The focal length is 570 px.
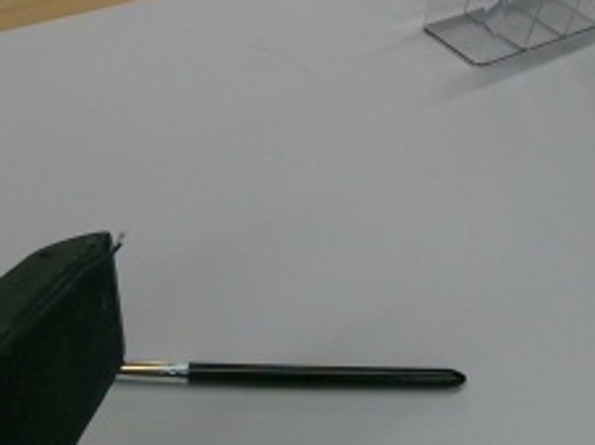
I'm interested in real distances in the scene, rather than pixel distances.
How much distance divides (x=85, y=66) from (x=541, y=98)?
27.8 centimetres

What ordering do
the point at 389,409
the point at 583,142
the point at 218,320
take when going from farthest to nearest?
1. the point at 583,142
2. the point at 218,320
3. the point at 389,409

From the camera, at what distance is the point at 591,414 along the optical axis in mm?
207

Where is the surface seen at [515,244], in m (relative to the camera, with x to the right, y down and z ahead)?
(0.102, 0.010, 0.262)

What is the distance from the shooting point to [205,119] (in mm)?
316

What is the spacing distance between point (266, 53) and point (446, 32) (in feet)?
0.40

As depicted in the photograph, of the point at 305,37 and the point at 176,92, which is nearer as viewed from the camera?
the point at 176,92

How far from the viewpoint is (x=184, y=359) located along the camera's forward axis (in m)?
0.22

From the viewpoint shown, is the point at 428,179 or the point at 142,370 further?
the point at 428,179

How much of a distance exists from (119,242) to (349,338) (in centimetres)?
11.0

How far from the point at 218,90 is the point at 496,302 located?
197 mm

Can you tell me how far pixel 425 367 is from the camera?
217mm

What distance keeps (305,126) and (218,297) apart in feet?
0.39

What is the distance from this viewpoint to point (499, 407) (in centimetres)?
20.8

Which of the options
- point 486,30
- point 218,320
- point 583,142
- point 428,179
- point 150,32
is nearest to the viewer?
point 218,320

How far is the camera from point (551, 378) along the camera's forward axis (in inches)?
8.53

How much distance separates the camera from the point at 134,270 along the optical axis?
9.62 inches

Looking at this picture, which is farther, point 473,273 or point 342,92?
point 342,92

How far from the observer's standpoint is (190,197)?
275mm

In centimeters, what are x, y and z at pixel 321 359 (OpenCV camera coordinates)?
(0.9, 5.3, 21.9)

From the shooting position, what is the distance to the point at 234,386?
0.21 m

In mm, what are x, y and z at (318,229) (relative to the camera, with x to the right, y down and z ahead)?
(10, 3, 264)

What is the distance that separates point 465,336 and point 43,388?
18.7 cm
